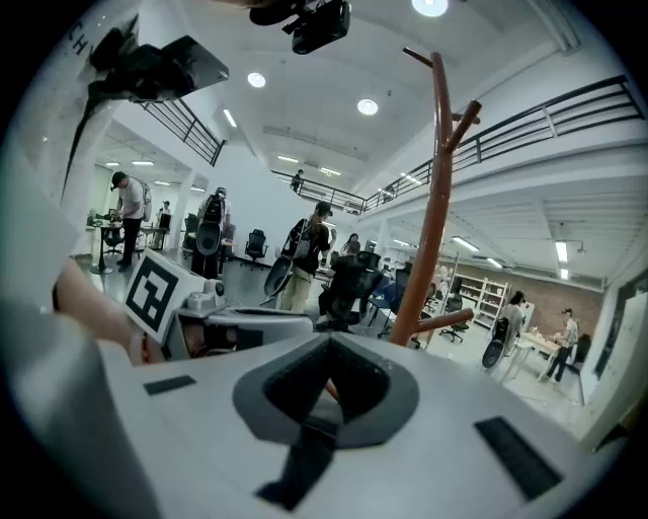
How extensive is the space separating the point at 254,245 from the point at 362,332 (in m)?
3.774

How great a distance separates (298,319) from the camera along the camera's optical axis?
14.4 centimetres

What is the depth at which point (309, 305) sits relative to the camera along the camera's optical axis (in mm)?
2675

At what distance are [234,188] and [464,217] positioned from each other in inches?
250.45

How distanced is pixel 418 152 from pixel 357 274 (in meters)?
4.214

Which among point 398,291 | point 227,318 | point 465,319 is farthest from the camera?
point 398,291

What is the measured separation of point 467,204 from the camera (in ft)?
6.165

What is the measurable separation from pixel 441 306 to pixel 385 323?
116.8 centimetres

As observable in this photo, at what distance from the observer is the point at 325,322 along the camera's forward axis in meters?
2.022

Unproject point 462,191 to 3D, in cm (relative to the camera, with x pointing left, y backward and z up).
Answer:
(-207.6, -182.5, 105.7)

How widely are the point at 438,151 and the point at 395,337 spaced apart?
31.2cm

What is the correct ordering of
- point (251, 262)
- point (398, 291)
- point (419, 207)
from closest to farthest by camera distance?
point (398, 291) < point (419, 207) < point (251, 262)

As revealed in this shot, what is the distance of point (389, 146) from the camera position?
4.205 metres

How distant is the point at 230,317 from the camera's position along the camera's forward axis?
119 millimetres

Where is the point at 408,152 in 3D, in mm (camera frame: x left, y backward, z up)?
(-2455, -3872, 3294)

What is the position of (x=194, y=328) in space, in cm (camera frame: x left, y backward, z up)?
(12.1, -10.4, -6.3)

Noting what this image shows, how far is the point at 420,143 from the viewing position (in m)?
3.287

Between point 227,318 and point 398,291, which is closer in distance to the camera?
point 227,318

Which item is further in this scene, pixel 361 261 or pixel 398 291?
pixel 398 291

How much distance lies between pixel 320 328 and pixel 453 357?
281.1cm

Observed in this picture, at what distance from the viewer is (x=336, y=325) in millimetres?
1933

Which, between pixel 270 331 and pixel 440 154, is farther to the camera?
pixel 440 154

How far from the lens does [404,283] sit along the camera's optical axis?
2284 mm
